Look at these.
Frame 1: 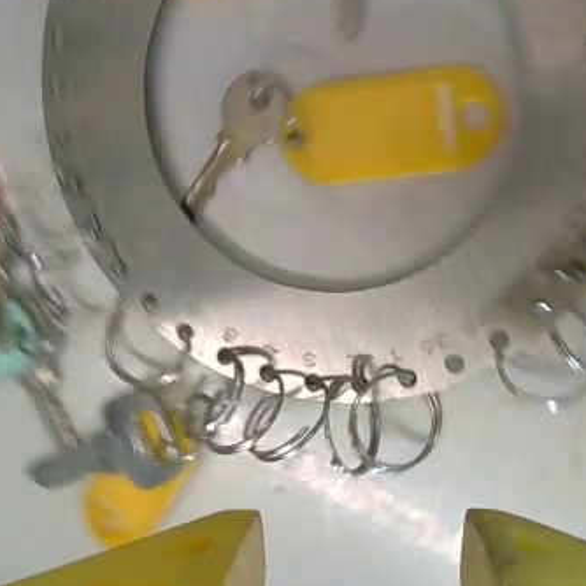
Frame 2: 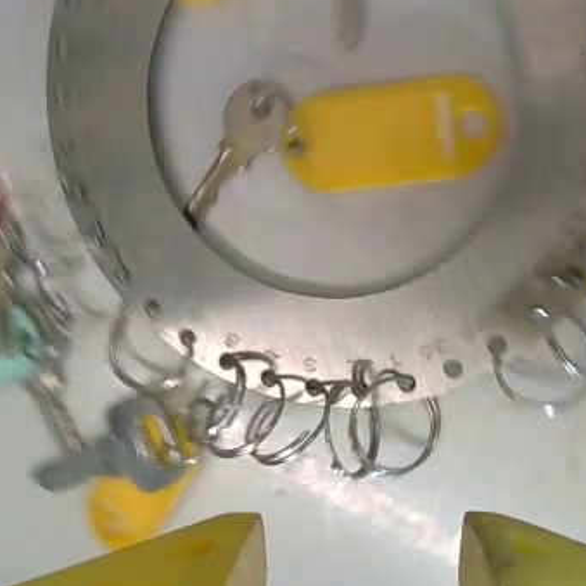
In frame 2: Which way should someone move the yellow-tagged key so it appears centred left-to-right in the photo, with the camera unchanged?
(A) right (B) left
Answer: (B)
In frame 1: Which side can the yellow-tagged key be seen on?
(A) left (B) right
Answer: (B)
